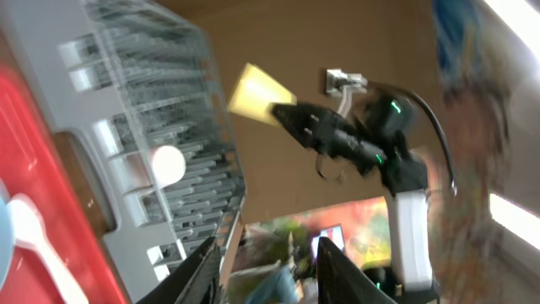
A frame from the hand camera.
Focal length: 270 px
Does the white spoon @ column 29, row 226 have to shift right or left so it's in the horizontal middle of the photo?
right
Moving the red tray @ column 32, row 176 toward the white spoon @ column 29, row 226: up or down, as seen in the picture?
down
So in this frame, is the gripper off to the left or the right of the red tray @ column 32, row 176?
right
